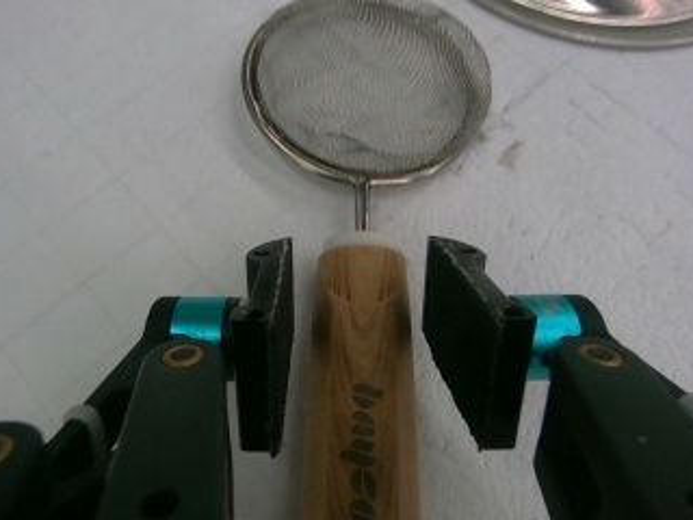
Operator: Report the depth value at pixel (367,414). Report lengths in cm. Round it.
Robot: 9
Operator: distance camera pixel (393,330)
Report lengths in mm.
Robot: 95
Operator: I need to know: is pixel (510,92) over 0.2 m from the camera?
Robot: nope
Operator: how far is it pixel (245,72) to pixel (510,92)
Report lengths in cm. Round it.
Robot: 8
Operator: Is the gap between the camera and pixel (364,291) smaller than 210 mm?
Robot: yep
